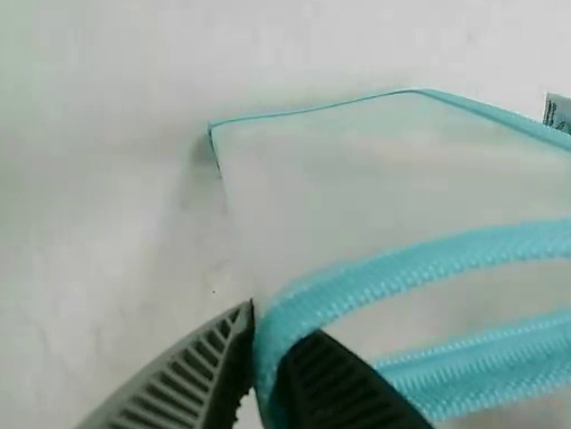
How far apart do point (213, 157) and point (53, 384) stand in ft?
0.476

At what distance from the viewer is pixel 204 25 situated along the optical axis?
25.7cm

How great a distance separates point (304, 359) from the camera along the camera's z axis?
0.339 feet

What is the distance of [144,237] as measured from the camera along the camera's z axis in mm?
266

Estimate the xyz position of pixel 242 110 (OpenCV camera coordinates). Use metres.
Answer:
(-0.022, -0.054, 0.264)

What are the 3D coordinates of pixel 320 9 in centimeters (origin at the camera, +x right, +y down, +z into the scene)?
(1.8, -10.5, 26.2)

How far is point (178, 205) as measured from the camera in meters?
0.266

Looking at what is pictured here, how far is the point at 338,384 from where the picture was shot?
0.314 feet

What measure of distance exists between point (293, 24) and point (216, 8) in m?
0.040

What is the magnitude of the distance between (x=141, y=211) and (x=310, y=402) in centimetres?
19.2

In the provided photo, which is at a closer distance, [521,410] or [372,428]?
[372,428]

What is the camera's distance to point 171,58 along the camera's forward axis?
25.8cm

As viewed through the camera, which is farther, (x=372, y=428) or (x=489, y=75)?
(x=489, y=75)

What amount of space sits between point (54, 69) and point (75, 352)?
0.145 metres

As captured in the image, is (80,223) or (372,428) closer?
(372,428)

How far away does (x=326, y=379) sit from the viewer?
9.7 cm

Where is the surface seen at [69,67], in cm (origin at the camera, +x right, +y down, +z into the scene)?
(-10.8, -7.3, 25.4)

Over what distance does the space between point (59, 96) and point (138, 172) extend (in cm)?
5.4

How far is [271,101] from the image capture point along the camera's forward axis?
0.868ft

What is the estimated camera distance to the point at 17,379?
268 mm

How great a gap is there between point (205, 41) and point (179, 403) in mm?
208
